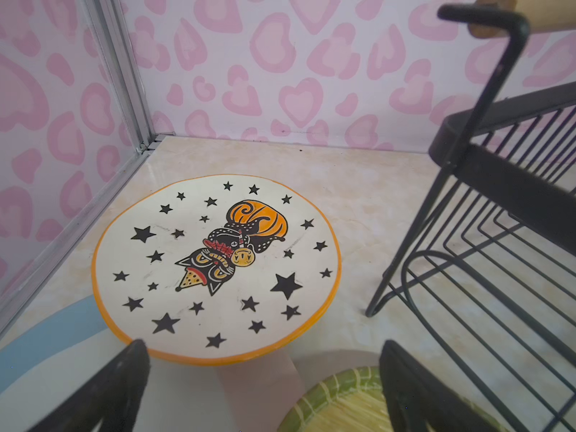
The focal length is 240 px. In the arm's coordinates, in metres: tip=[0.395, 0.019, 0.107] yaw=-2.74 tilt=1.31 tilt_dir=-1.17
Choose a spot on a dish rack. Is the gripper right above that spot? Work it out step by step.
Dish rack: at (504, 260)
Where the gripper would land: (255, 419)
Gap right in the picture ≈ 0.260 m
Gap up in the picture ≈ 0.122 m
Picture right, in the arm's axes = (cos(yaw), sin(yaw)) = (cos(-2.74), sin(-2.74)) = (-0.920, -0.391)
Picture up, in the arm's axes = (-sin(yaw), cos(yaw)) = (0.391, -0.920)
Move = gap right × picture right + gap up × picture up = 0.260 × (-0.920, -0.391) + 0.122 × (0.391, -0.920) = (-0.191, -0.214) m
New position = tip + move = (0.395, 0.019) + (-0.191, -0.214) = (0.204, -0.195) m
Length of the move = √((-0.191)² + (-0.214)²) = 0.287 m
Lined up (within 0.02 m)? 0.287 ≥ 0.02, so no
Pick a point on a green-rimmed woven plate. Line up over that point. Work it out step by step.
Green-rimmed woven plate: at (343, 405)
Where the gripper would land: (255, 419)
Gap right in the picture ≈ 0.055 m
Gap up in the picture ≈ 0.003 m
Picture right, in the arm's axes = (cos(yaw), sin(yaw)) = (cos(-2.74), sin(-2.74)) = (-0.920, -0.391)
Picture up, in the arm's axes = (-sin(yaw), cos(yaw)) = (0.391, -0.920)
Move = gap right × picture right + gap up × picture up = 0.055 × (-0.920, -0.391) + 0.003 × (0.391, -0.920) = (-0.049, -0.024) m
New position = tip + move = (0.395, 0.019) + (-0.049, -0.024) = (0.346, -0.005) m
Length of the move = √((-0.049)² + (-0.024)²) = 0.055 m
Already lined up (within 0.02 m)? 0.055 ≥ 0.02, so no
